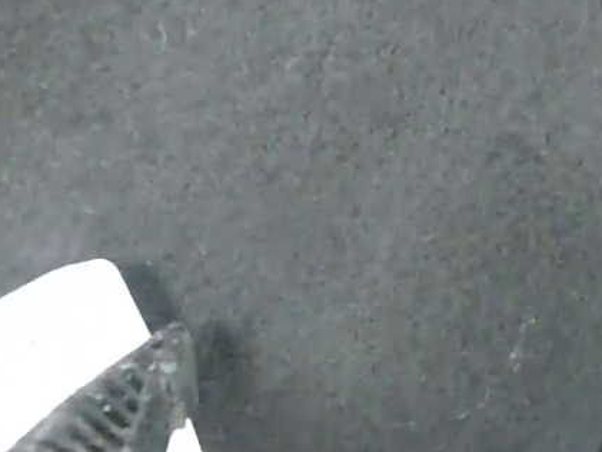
**Which has the larger depth value, the point at (79, 326) or the point at (379, 381)?**
The point at (379, 381)

**Which has the larger depth value, the point at (423, 345) or the point at (169, 336)?**
The point at (423, 345)

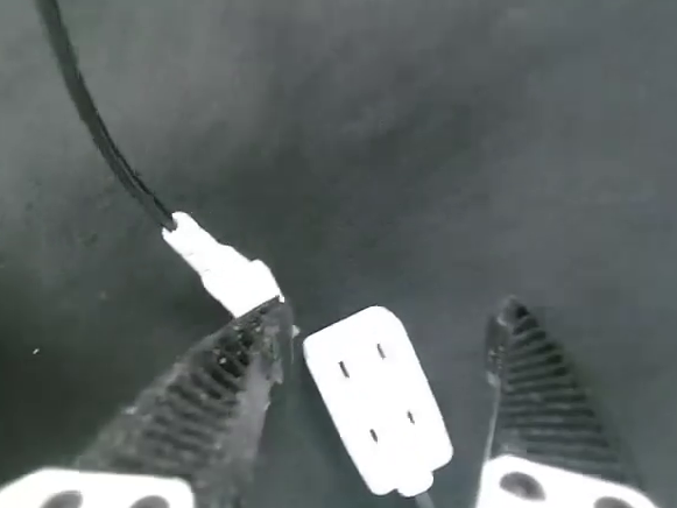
**Which has the larger depth value, the point at (664, 15) or the white plug at (224, 268)?**
The point at (664, 15)

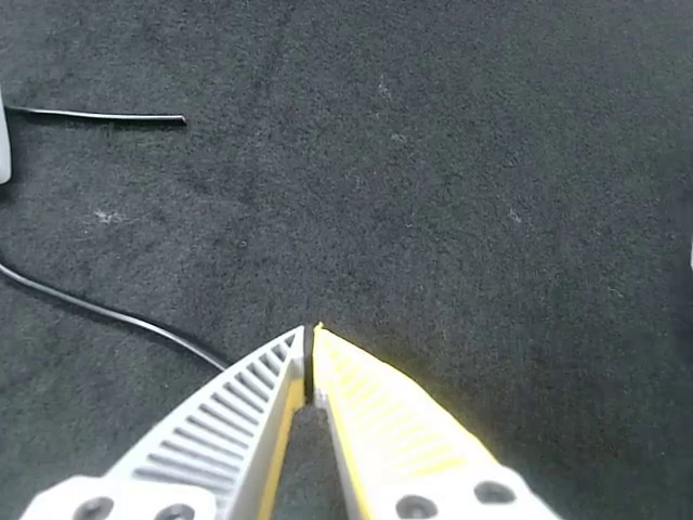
**Which has the larger depth value, the point at (627, 340) or the point at (626, 47)?**
The point at (626, 47)

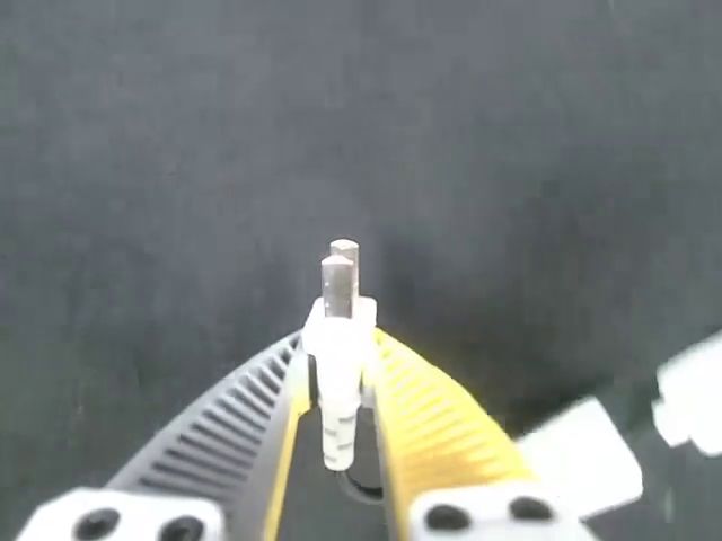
**Which has the larger depth value, the two-prong plug at (336, 389) or the point at (90, 434)?**
The point at (90, 434)

